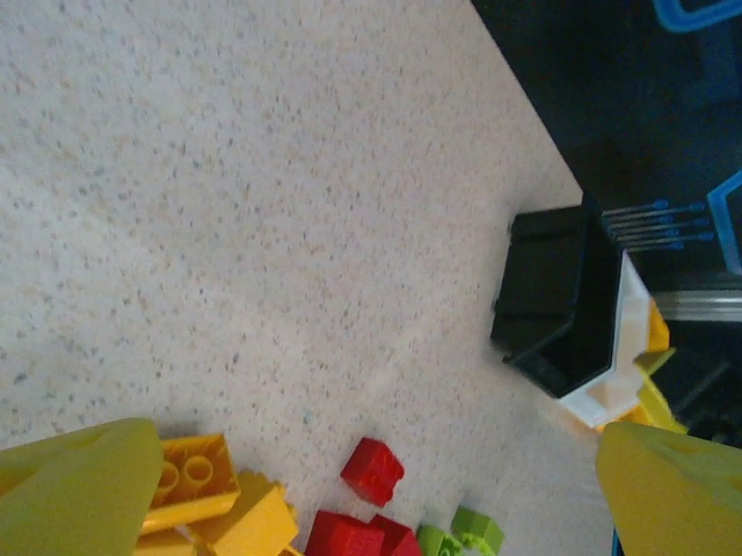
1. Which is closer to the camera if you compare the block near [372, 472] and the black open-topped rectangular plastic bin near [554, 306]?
That's the block.
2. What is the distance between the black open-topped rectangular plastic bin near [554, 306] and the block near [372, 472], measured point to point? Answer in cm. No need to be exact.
About 22 centimeters, straight-line.
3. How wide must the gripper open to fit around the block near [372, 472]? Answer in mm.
My estimate is 36 millimeters.
